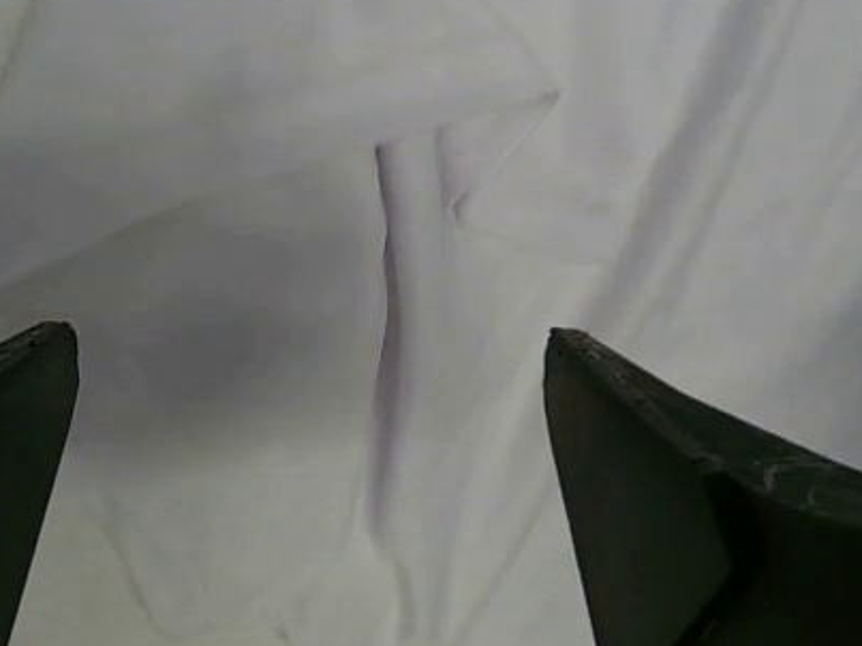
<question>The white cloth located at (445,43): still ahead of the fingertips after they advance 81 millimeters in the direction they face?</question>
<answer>yes</answer>
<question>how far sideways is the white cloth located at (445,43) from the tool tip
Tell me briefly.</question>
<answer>About 36 millimeters to the right, I think.</answer>
